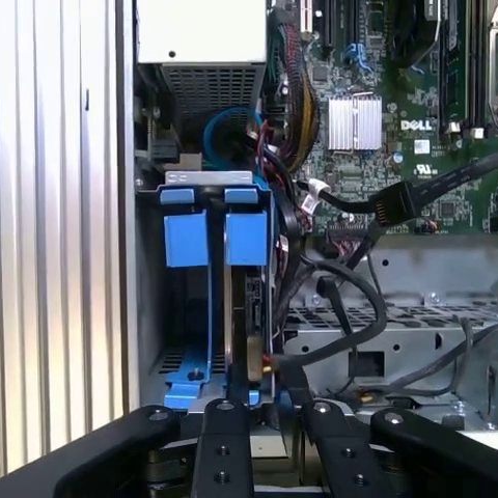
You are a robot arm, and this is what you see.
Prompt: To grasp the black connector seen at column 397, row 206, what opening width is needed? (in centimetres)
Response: 1.5

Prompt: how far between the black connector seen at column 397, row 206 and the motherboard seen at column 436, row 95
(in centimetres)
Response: 25.3

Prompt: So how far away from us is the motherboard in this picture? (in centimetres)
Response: 33.9

